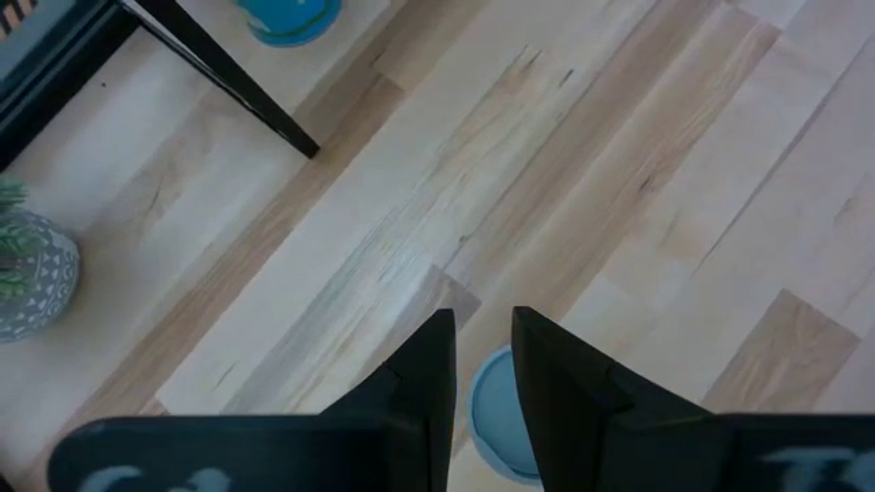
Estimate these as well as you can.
**Which way, and how far, should the hand shift sideways to be centered on the can at (499, 418)? Use millimetres.**
Roughly 18 mm to the right.

**Tell me how much farther the gripper must advance to line up with the can at (499, 418). Use millimetres.**
Something like 77 mm.

**Seen from my wrist camera, is the can at (499, 418) above or below my line, and how far? Use millimetres.**
Just 94 mm down.

